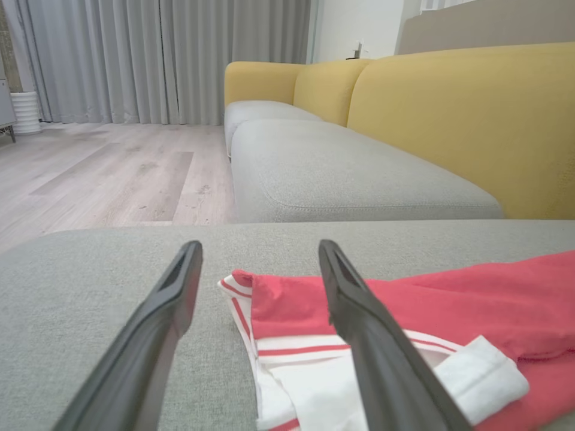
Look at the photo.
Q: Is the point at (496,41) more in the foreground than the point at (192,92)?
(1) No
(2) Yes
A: 2
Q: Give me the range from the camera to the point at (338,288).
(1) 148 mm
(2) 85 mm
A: 2
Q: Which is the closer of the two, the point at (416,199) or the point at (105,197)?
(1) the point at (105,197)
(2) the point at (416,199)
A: 2
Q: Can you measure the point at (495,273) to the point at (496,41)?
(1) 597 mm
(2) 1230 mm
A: 2
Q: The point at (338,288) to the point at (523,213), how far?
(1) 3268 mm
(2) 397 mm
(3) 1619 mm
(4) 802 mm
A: 4
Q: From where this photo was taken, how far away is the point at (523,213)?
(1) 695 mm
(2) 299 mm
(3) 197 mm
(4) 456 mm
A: 1
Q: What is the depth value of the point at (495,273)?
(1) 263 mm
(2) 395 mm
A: 1
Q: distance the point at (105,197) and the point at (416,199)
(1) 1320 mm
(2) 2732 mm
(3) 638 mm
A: 1
